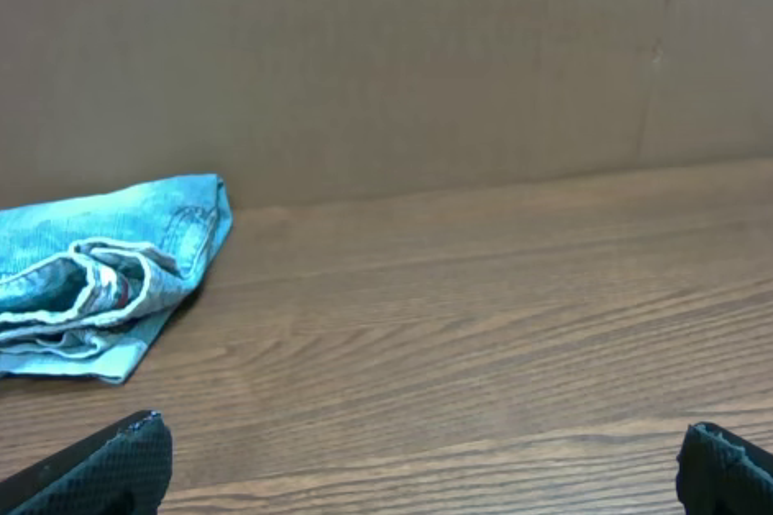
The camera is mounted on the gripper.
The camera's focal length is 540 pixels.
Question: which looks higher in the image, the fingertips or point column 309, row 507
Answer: The fingertips.

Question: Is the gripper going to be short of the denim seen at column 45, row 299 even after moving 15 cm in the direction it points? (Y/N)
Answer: Y.

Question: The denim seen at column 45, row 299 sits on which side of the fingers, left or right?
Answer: left

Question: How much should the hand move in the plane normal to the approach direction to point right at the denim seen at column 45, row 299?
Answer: Left 25.7 cm; down 11.1 cm.

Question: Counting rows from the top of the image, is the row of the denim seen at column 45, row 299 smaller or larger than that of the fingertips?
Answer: Smaller.

